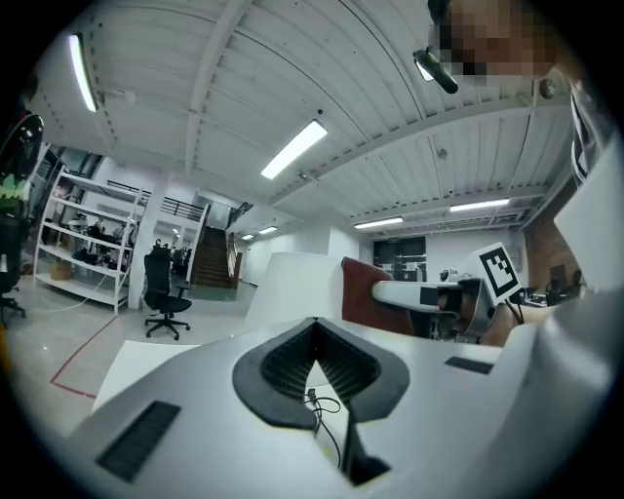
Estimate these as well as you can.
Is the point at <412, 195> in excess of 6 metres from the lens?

No.

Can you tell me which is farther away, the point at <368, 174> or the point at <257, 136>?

point at <368, 174>

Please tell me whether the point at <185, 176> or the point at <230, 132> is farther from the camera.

point at <185, 176>

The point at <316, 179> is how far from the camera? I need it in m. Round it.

2.3

